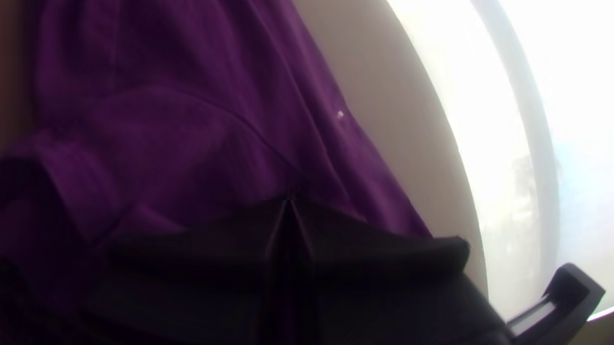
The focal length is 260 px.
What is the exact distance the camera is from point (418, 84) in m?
0.296

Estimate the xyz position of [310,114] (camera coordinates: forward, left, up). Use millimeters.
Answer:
(146, -2, 33)

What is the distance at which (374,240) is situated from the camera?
5.2cm

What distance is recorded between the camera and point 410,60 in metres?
0.300

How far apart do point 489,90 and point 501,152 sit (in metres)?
0.129

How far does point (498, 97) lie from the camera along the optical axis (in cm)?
38.1

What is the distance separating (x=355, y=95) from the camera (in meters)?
0.194

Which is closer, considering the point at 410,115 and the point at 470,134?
the point at 410,115

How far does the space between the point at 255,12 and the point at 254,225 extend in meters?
0.133

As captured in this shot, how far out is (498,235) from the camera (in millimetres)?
477

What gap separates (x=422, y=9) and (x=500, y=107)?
0.245 m

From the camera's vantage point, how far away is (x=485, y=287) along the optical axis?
0.387 m

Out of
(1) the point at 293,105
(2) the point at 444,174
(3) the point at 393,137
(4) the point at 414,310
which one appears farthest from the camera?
(2) the point at 444,174

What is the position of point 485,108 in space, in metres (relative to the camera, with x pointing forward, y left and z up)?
(0.406, -0.351, 0.108)

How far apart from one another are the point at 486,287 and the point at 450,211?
286 mm

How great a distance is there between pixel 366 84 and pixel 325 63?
5.2 cm

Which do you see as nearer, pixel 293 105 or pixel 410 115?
pixel 293 105

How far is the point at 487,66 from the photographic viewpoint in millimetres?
370

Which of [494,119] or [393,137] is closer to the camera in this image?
[393,137]

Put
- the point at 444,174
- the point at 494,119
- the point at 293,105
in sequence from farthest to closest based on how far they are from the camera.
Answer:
the point at 494,119 → the point at 444,174 → the point at 293,105

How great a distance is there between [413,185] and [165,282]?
0.745 ft

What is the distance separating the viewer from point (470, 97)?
0.418 meters

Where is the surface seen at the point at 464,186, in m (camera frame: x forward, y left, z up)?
(0.337, -0.234, -0.030)
